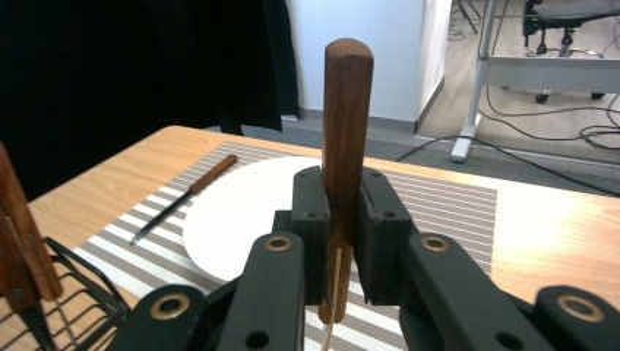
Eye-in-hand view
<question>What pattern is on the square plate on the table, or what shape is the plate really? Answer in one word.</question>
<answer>Round</answer>
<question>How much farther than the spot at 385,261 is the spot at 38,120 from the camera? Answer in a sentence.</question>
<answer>I'd say 97.5cm.</answer>
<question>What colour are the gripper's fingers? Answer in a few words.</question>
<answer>Black or dark grey</answer>
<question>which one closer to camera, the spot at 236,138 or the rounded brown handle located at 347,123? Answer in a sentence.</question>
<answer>I'd say the rounded brown handle located at 347,123.</answer>
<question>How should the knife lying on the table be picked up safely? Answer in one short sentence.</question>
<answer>Grip it by its handle and keep clear of the blade.</answer>
